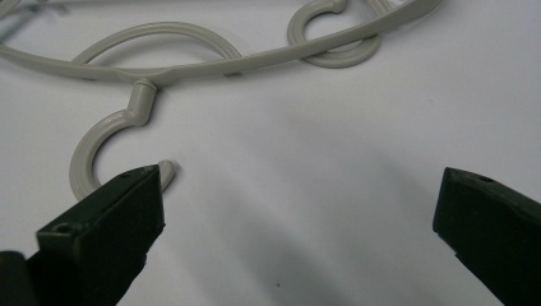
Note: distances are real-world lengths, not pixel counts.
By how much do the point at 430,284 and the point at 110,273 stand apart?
0.403 feet

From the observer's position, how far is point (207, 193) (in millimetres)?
148

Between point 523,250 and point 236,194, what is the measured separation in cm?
11.3

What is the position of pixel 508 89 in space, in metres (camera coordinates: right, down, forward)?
(0.141, -0.037, 0.162)

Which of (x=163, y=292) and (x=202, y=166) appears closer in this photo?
(x=163, y=292)

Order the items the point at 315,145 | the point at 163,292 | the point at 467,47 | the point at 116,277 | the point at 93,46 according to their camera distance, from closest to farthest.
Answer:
the point at 116,277
the point at 163,292
the point at 315,145
the point at 467,47
the point at 93,46

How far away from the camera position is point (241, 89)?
180 mm

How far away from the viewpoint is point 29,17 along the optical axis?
9.49 inches

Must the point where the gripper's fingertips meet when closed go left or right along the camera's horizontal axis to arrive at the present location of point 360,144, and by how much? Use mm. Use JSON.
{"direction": "right", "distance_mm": 41}

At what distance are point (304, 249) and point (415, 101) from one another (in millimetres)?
109

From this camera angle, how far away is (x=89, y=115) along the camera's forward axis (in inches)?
7.14

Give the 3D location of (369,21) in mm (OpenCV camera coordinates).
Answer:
(66, -88, 185)

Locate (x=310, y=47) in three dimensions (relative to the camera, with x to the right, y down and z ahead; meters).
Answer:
(0.027, -0.070, 0.183)

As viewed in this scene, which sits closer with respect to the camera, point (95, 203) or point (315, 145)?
point (95, 203)

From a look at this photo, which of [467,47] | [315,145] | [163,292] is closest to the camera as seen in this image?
[163,292]

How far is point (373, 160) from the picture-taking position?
0.488ft

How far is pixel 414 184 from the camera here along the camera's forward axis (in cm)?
14.0

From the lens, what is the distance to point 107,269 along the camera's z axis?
0.202ft

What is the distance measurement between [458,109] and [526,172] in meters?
0.05

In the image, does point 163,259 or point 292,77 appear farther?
point 292,77

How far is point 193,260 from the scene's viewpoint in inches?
5.19

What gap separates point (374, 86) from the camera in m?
0.17

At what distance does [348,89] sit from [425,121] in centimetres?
4.7

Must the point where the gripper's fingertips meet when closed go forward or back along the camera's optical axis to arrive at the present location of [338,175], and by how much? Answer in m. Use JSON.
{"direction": "forward", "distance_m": 0.034}

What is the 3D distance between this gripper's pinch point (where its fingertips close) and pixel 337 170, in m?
0.04

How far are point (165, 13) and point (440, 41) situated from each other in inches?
8.24

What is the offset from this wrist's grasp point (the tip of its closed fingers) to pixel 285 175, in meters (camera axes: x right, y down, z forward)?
(-0.001, 0.006, 0.036)
